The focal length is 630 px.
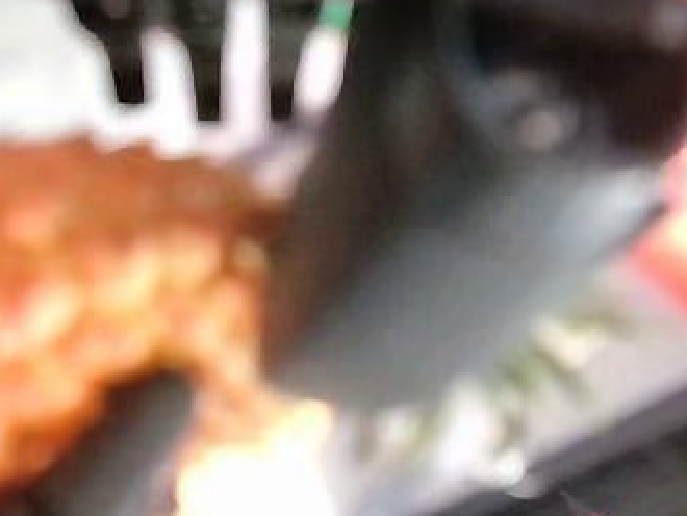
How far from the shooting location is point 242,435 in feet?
0.497

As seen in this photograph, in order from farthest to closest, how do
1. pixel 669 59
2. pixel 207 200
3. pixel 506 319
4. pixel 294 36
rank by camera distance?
pixel 207 200 → pixel 294 36 → pixel 506 319 → pixel 669 59

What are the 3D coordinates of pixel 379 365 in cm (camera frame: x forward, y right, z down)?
(8.7, 0.4, 1.4)

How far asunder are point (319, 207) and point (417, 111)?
0.086 ft

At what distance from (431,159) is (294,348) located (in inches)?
1.90

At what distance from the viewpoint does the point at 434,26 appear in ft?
0.161

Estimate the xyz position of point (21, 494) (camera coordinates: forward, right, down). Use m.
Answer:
(0.126, -0.065, 0.048)

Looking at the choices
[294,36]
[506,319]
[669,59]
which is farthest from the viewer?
[294,36]

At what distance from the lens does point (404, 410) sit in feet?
0.322

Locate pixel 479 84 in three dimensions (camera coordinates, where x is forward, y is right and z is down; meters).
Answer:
(0.050, 0.011, -0.014)

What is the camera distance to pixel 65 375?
12.2 cm

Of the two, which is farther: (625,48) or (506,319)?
(506,319)

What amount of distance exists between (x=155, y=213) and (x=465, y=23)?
90 millimetres

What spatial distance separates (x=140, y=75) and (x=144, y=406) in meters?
0.070

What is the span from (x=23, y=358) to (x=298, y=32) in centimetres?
8.1

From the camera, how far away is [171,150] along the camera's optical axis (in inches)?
5.27

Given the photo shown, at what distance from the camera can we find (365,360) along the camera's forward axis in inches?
3.44

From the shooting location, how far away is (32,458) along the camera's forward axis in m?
0.126

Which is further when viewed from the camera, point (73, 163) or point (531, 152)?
point (73, 163)

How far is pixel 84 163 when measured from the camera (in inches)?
4.95

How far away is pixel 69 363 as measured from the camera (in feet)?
0.398

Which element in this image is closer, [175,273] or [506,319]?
[506,319]

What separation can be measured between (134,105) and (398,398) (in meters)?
0.084
